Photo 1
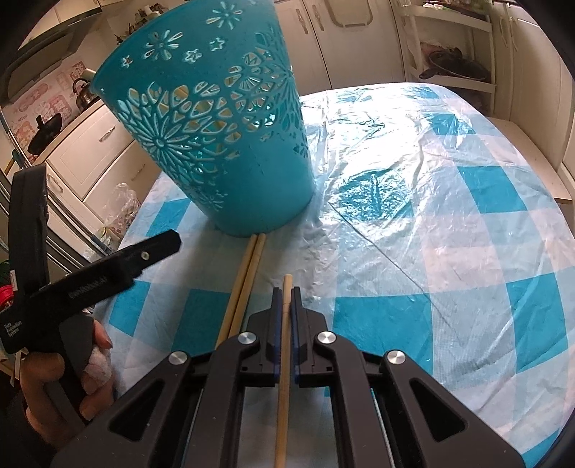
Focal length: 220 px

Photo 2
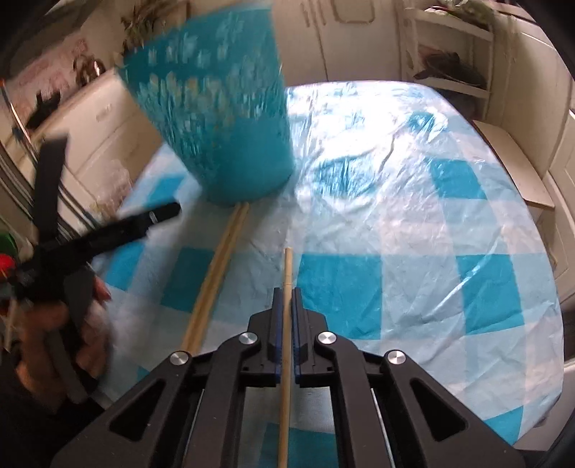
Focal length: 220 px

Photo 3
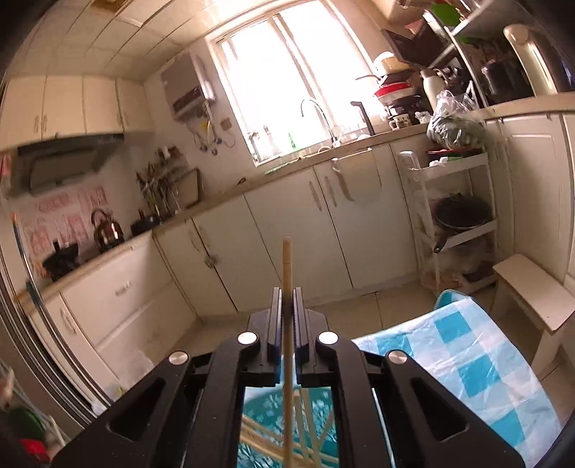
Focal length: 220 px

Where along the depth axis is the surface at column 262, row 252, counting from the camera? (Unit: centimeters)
116.0 cm
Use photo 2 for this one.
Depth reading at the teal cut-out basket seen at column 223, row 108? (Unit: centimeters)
12.0 cm
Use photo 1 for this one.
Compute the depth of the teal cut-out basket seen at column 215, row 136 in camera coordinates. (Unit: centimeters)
10.1 cm
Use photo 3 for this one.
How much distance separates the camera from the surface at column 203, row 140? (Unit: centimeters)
153.9 cm
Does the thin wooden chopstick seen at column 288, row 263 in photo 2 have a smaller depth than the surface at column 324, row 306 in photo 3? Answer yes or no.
Yes
